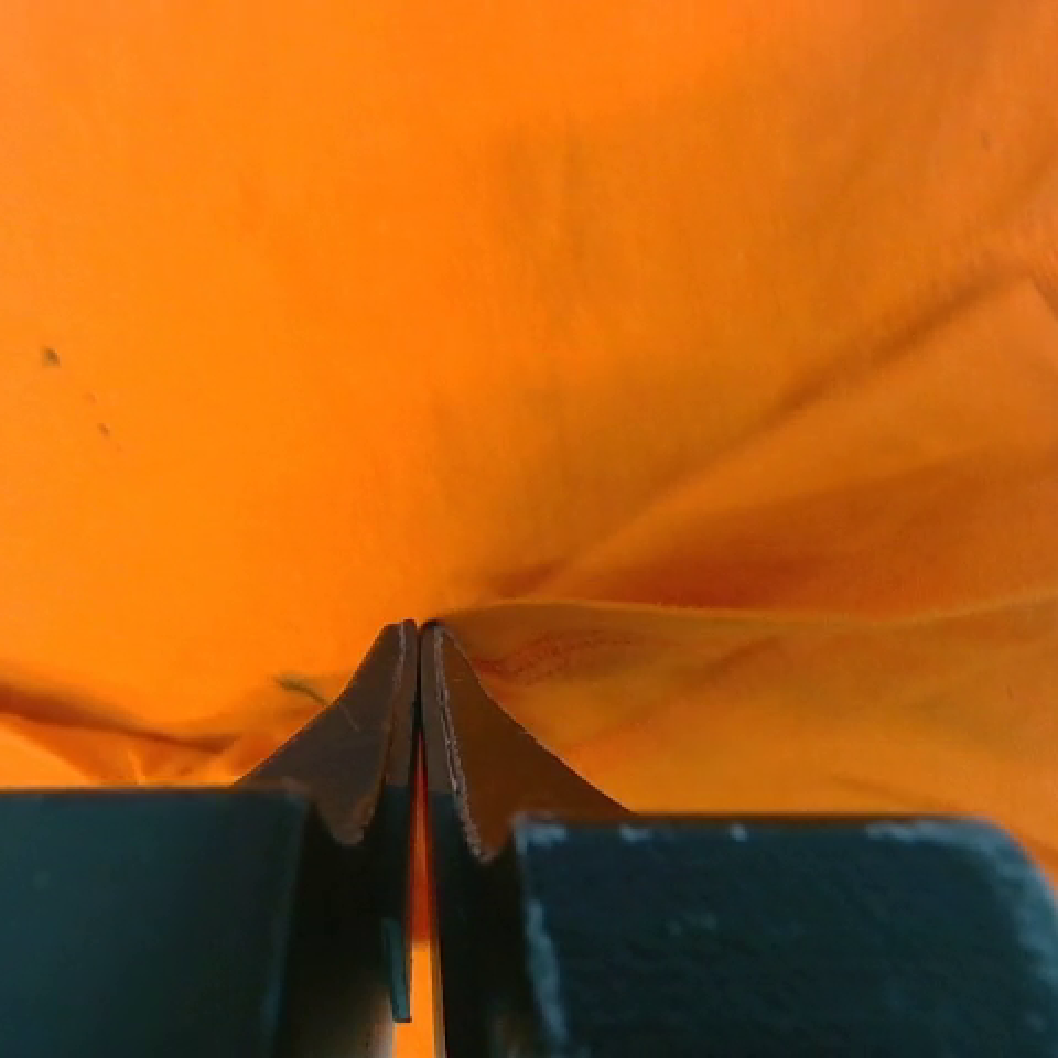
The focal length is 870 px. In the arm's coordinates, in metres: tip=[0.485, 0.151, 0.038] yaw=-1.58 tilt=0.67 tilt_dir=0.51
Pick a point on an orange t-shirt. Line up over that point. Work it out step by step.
Orange t-shirt: pixel (366, 331)
Going straight down, the gripper lands at: (460, 604)
Gap right in the picture ≈ -0.017 m
Gap up in the picture ≈ 0.052 m
Picture right, in the arm's axes = (cos(yaw), sin(yaw)) = (cos(-1.58), sin(-1.58)) = (-0.009, -1.000)
Picture up, in the arm's axes = (-sin(yaw), cos(yaw)) = (1.000, -0.009)
Move = gap right × picture right + gap up × picture up = -0.017 × (-0.009, -1.000) + 0.052 × (1.000, -0.009) = (0.052, 0.017) m
New position = tip + move = (0.485, 0.151) + (0.052, 0.017) = (0.537, 0.168) m
Length of the move = √(0.052² + 0.017²) = 0.055 m
Lined up to begin with (within 0.02 m)? 0.055 ≥ 0.02, so no
